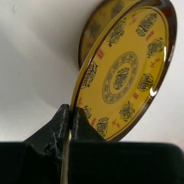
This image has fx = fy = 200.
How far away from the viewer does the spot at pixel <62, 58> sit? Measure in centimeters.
The spot at pixel <62, 58> sits about 24.0 centimeters away.
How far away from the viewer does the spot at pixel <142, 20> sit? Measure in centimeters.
The spot at pixel <142, 20> sits about 18.5 centimeters away.
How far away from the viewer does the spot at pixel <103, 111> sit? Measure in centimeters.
The spot at pixel <103, 111> sits about 20.8 centimeters away.
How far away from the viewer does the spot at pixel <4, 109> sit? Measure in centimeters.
The spot at pixel <4, 109> sits about 22.3 centimeters away.
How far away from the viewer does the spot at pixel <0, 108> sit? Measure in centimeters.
The spot at pixel <0, 108> sits about 22.0 centimeters away.
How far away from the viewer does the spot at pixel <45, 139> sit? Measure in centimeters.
The spot at pixel <45, 139> sits about 8.2 centimeters away.
